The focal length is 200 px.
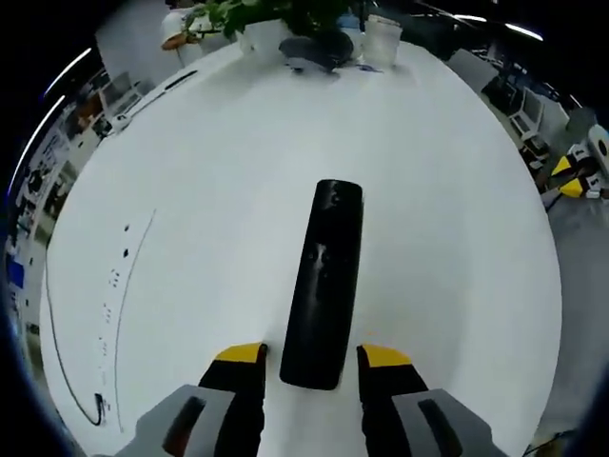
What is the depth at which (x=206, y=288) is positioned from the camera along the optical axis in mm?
139

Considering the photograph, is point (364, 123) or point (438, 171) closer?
point (438, 171)

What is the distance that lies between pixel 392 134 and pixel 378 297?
190 mm

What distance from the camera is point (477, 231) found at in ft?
0.52

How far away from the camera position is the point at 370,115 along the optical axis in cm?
21.9

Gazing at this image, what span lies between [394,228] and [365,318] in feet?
0.25

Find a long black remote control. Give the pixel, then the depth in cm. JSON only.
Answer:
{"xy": [324, 281], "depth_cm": 12.0}

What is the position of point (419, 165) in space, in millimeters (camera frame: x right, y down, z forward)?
(114, -86, 187)

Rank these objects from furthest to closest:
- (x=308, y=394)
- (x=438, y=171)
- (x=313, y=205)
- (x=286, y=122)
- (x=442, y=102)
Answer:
1. (x=442, y=102)
2. (x=286, y=122)
3. (x=438, y=171)
4. (x=313, y=205)
5. (x=308, y=394)

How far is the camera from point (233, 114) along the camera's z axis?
0.733 ft

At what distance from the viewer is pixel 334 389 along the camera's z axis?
0.11 meters

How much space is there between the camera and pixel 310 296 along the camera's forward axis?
0.11 m

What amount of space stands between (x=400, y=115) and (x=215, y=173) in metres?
0.25

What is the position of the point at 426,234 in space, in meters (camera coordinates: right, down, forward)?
(0.098, -0.008, 0.156)

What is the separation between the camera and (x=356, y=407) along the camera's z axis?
107 mm

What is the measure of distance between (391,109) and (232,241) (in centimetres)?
27.5

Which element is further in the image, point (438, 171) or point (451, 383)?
point (438, 171)

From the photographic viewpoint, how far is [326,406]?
10.8cm

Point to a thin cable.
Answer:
(63, 372)

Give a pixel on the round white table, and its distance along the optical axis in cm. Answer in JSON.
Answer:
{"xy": [457, 238], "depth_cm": 15.6}
